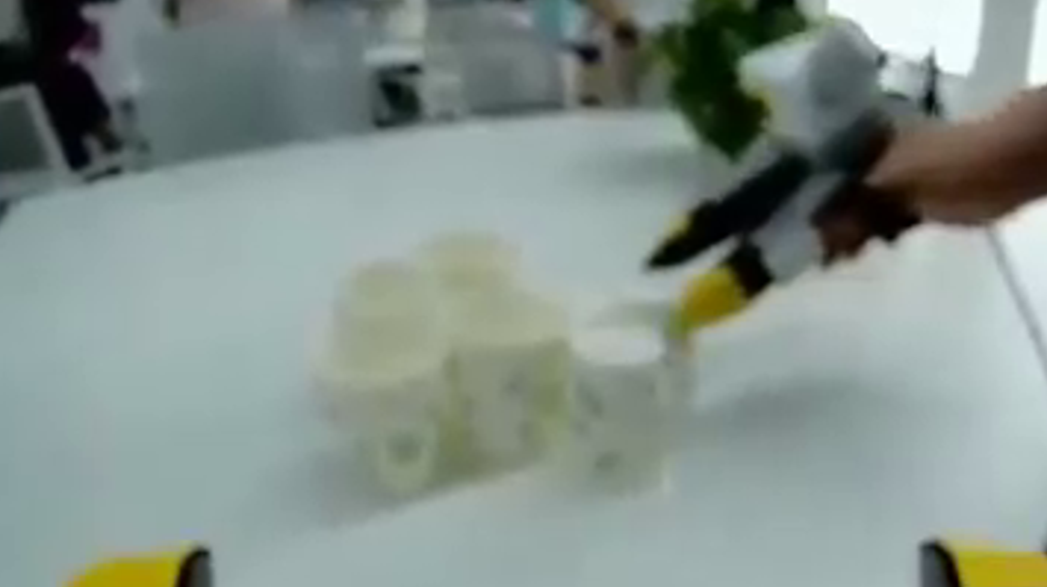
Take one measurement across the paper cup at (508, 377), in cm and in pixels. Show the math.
True span: about 10.2 cm
Edges: (508, 290), (508, 467)
Apparent span = 467 - 290 = 177 px
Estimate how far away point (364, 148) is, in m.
1.064
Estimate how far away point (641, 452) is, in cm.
32.8
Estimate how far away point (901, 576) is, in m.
0.267
